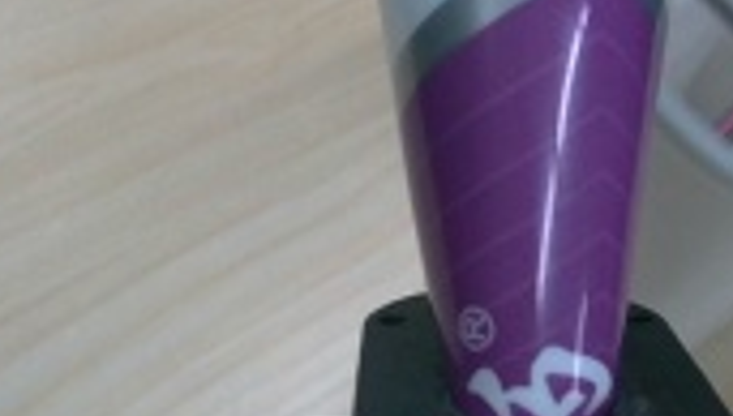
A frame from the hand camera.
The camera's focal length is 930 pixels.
> Say how much deeper pixel (x=666, y=169) sits than the tube at (x=533, y=220).
~0.094 meters
> How far does the camera sit from pixel (x=542, y=392)?
~0.081 meters
> If you measured straight from pixel (x=542, y=392) to the tube at (x=533, y=220) with a ruler, what would you get?
~0.015 meters
